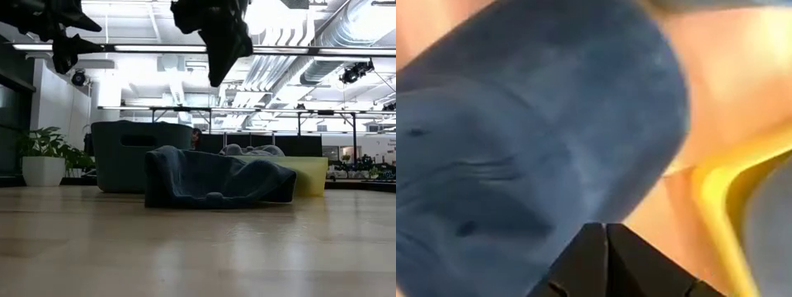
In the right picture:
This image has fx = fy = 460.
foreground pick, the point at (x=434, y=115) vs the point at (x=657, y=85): point at (x=434, y=115)
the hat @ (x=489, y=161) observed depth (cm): 21.4
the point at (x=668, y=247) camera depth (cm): 29.0
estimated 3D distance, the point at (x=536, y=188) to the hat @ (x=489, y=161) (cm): 2.5
